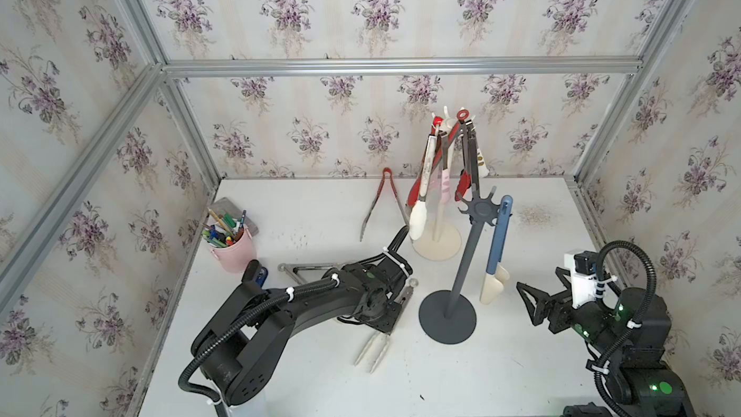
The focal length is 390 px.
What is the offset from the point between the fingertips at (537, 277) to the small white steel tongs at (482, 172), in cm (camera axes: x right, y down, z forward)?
-7.0, -21.5, 14.3
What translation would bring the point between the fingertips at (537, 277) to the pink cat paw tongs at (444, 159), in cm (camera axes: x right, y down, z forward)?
-17.1, -23.0, 4.2
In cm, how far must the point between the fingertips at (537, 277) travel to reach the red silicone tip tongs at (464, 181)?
27.4
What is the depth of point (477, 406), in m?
0.808
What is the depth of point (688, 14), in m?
0.859
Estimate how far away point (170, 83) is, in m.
0.970
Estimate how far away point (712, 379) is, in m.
0.803
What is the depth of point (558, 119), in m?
1.136
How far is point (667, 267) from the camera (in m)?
0.929
